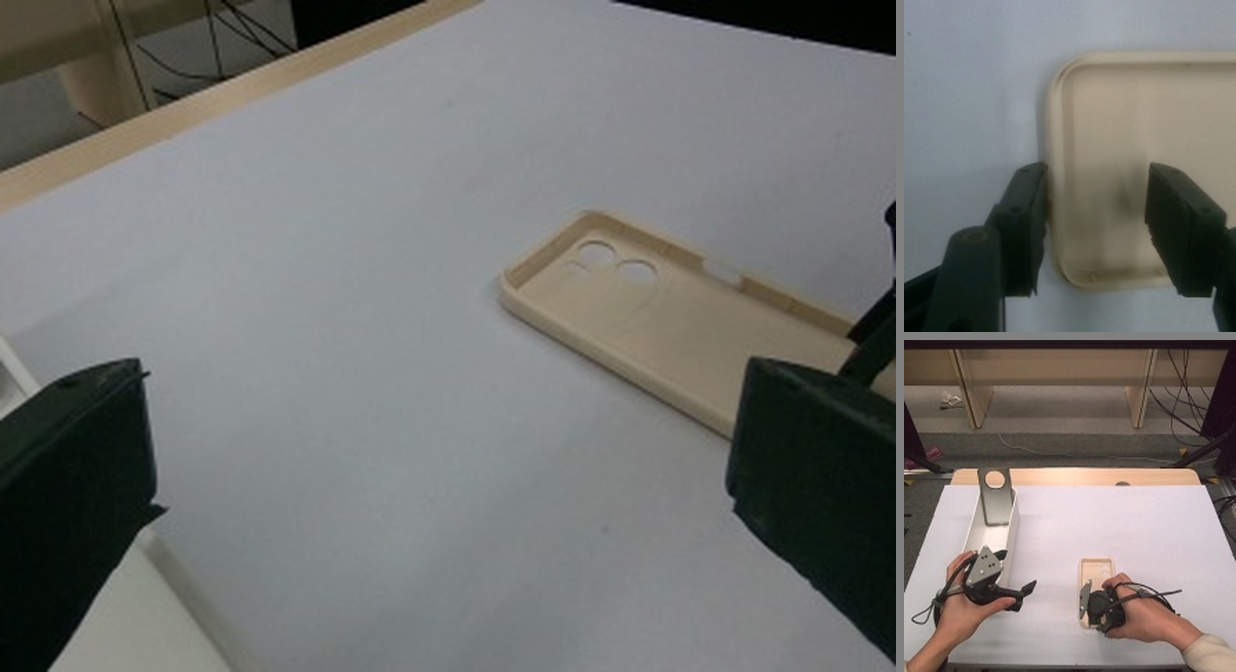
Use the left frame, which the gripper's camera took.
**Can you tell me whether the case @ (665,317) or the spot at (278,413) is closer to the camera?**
the spot at (278,413)

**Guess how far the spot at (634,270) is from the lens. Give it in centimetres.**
around 29.8 centimetres

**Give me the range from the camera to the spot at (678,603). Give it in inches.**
around 7.4 inches

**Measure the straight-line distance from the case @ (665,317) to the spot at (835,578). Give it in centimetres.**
around 21.0 centimetres

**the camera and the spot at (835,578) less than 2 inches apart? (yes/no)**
no

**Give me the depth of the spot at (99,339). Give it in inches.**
around 10.1 inches

